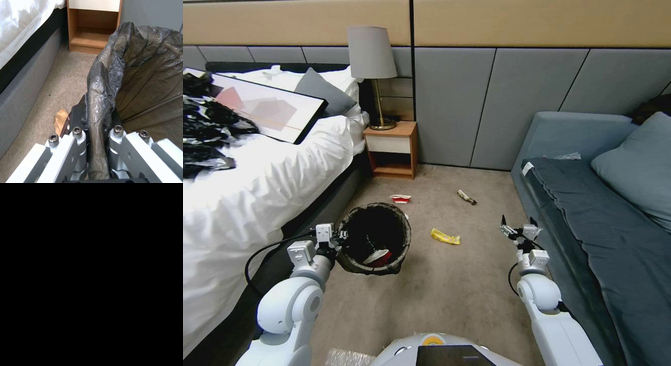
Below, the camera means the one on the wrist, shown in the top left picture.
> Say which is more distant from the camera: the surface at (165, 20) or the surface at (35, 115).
The surface at (165, 20).
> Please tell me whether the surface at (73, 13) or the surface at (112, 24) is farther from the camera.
The surface at (112, 24).
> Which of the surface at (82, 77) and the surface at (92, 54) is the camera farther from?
The surface at (92, 54).
